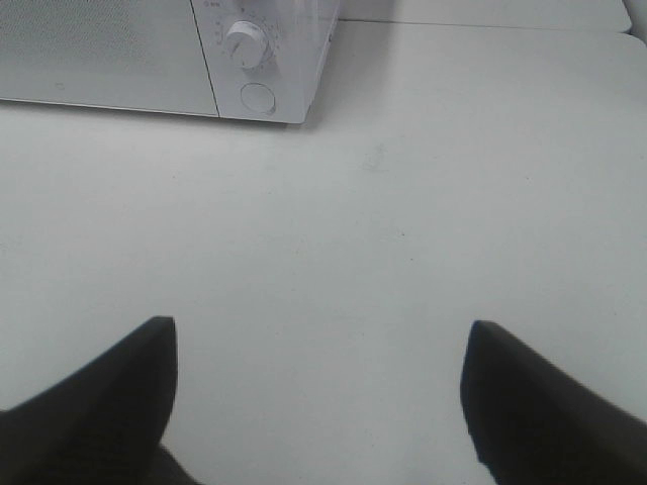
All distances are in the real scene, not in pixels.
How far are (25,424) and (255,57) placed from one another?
41.8 centimetres

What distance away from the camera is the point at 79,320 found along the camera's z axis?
403 millimetres

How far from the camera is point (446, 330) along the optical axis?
38.3 centimetres

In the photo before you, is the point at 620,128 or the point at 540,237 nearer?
the point at 540,237

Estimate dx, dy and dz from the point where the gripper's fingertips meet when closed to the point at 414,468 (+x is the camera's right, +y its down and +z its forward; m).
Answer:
(0.058, 0.124, 0.203)

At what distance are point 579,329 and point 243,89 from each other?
0.362m

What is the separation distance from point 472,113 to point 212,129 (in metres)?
0.280

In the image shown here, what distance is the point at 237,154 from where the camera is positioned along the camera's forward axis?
52.1cm

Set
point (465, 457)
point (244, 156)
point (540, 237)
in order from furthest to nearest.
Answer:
1. point (244, 156)
2. point (540, 237)
3. point (465, 457)

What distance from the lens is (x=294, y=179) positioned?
0.494 metres

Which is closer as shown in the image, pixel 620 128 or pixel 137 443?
pixel 137 443

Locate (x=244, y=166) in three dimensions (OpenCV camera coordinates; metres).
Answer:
(-0.080, -0.058, 0.509)

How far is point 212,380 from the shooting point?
1.204 feet

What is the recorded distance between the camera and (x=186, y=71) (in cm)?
49.1

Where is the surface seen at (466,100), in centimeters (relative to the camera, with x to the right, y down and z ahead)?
(15.7, -13.6, 55.9)

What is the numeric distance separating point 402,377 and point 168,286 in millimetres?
203

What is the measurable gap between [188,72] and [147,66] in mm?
42

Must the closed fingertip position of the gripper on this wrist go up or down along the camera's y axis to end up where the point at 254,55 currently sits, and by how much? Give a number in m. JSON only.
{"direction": "up", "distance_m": 0.180}

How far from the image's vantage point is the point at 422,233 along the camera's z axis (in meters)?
0.443

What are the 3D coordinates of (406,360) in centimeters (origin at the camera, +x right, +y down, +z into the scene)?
(6.1, 9.9, 36.9)

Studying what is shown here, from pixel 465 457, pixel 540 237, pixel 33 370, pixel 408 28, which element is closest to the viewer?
pixel 465 457

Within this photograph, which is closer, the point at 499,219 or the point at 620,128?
the point at 499,219

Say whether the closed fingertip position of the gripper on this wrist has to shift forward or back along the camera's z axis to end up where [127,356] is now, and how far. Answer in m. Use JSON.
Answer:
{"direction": "back", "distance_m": 0.028}

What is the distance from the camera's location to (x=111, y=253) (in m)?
0.445

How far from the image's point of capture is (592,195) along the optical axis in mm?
464

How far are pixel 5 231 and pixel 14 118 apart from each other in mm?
175

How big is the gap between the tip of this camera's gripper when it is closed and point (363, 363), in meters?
0.261
